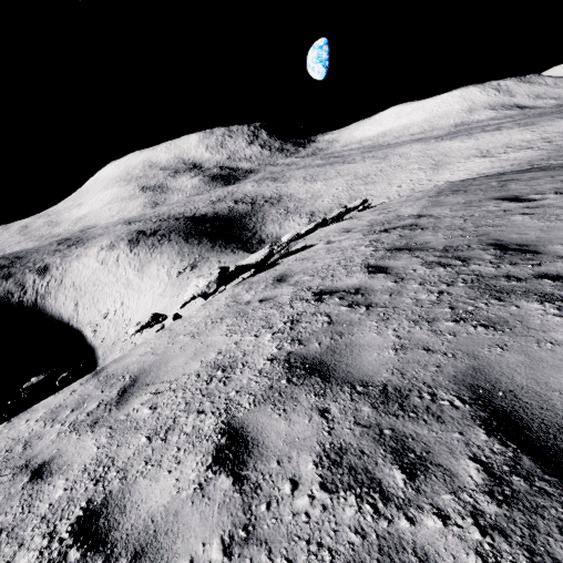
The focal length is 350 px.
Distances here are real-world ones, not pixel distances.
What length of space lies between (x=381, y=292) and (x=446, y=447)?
2.87 metres

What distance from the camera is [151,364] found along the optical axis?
16.7 feet

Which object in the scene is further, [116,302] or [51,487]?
[116,302]

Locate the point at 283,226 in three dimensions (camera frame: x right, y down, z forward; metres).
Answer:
(0.14, -11.66, 77.39)

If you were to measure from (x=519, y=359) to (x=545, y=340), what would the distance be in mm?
392

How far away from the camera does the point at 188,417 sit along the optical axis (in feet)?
10.6

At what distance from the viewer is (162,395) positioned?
3.90 m

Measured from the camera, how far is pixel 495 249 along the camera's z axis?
5629 millimetres

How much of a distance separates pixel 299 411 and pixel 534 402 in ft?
5.38

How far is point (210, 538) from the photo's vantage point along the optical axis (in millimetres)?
1959

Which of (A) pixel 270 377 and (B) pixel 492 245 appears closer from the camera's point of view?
(A) pixel 270 377

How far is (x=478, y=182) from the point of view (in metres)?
13.6

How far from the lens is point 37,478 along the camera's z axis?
3.06 meters

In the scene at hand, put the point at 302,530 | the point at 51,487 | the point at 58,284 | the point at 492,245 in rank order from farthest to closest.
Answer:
the point at 58,284 → the point at 492,245 → the point at 51,487 → the point at 302,530

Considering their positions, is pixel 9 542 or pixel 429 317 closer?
pixel 9 542

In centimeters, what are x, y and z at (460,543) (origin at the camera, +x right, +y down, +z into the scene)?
(86, 127, 171)

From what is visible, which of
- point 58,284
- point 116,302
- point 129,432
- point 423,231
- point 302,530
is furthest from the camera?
point 58,284

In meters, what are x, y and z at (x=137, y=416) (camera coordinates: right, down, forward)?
(-1.52, 1.42, 3.59)

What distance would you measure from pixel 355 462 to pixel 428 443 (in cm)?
49

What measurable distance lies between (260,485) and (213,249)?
66.9m

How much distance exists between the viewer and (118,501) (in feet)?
7.86

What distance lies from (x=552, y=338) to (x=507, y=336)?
0.32 meters

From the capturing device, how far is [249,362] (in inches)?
155
